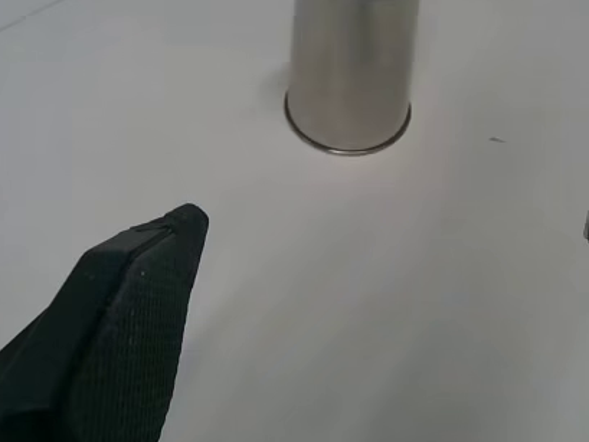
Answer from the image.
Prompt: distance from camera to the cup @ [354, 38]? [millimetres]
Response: About 213 mm

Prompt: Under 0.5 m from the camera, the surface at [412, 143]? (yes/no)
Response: Yes

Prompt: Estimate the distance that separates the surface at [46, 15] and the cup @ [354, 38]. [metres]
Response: About 0.188 m

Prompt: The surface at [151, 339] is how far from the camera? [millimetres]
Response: About 80 mm

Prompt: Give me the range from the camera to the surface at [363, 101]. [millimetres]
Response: About 235 mm

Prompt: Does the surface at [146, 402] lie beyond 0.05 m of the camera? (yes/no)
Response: Yes

